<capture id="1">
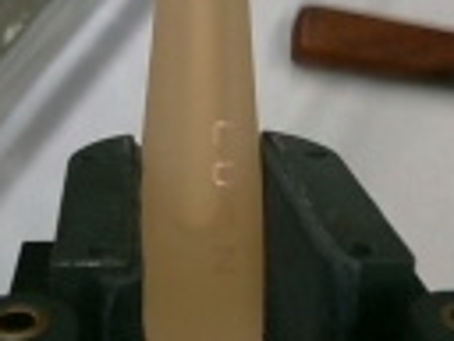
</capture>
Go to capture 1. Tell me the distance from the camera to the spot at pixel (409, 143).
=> 204 mm
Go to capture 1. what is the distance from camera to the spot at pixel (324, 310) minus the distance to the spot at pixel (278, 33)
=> -136 mm
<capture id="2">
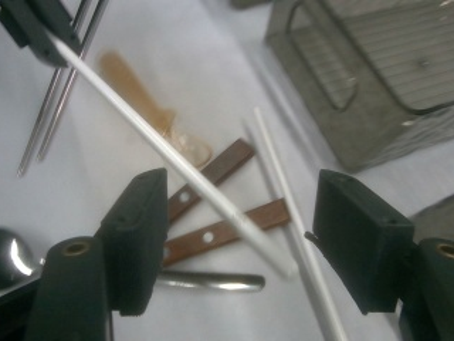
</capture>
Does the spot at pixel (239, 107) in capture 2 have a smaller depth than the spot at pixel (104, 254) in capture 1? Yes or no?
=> no
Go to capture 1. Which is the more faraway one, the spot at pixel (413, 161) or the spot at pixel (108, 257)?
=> the spot at pixel (413, 161)
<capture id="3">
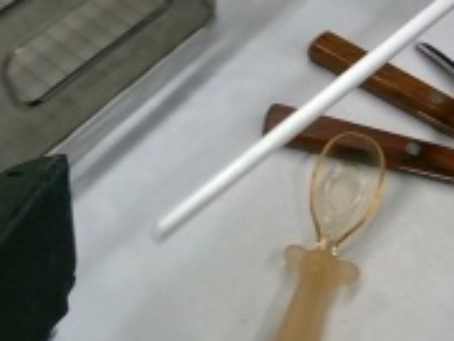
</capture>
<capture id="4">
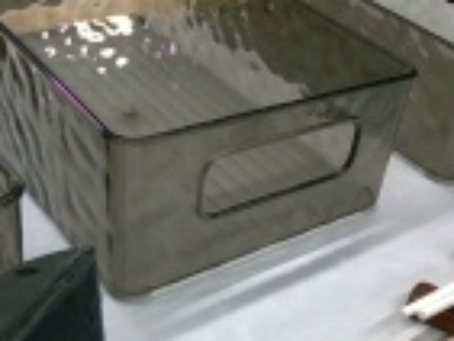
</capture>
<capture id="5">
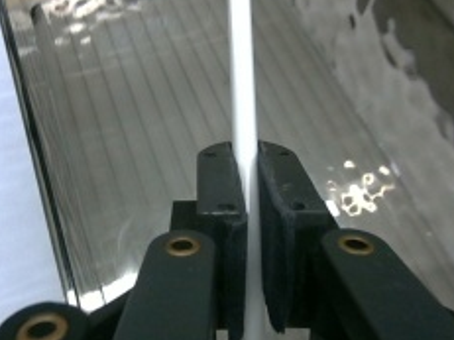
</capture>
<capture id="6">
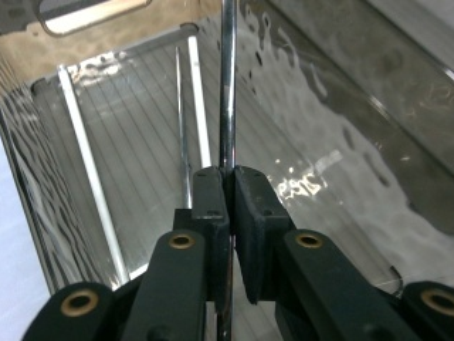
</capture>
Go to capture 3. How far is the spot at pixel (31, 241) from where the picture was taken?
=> 79 mm
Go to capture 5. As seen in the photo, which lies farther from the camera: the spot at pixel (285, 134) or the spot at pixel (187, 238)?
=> the spot at pixel (285, 134)
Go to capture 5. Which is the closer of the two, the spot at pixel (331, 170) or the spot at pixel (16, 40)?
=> the spot at pixel (16, 40)
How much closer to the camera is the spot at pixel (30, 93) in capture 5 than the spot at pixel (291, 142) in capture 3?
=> 98 mm
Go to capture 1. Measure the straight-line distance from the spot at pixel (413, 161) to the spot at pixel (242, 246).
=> 121 mm
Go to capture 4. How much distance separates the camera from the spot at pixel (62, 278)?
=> 88 mm
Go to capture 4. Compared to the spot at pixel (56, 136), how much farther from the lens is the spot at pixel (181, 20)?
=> 199 mm
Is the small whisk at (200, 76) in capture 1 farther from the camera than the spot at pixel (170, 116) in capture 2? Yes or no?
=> no
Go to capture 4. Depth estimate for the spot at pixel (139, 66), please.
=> 458 mm
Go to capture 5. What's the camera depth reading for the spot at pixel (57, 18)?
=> 232 mm
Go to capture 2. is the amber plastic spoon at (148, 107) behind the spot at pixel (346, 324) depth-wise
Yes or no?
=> yes
